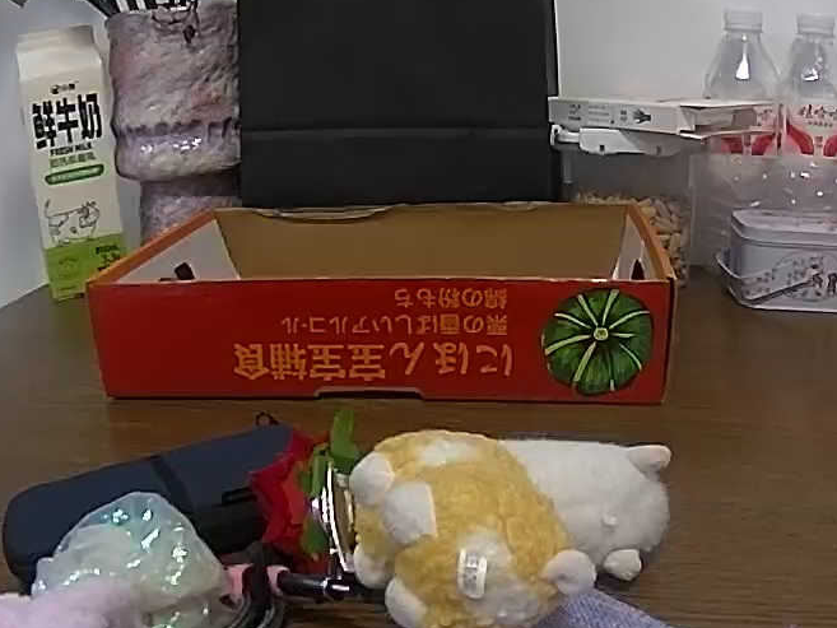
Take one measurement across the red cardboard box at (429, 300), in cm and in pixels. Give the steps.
True size ~ 32.6 cm
Edge pixels: (88, 295), (671, 304)
Size in the image = sqrt((671 - 88)**2 + (304 - 295)**2) = 583 px
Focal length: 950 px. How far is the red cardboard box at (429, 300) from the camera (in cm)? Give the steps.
Distance = focal length * true size / size in the image = 950 * 32.6 / 583 = 53.1 cm
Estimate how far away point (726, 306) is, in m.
0.68
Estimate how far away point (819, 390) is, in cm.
52.7
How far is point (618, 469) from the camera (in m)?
0.34
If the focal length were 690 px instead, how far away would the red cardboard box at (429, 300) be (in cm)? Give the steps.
Distance = focal length * true size / size in the image = 690 * 32.6 / 583 = 38.6 cm
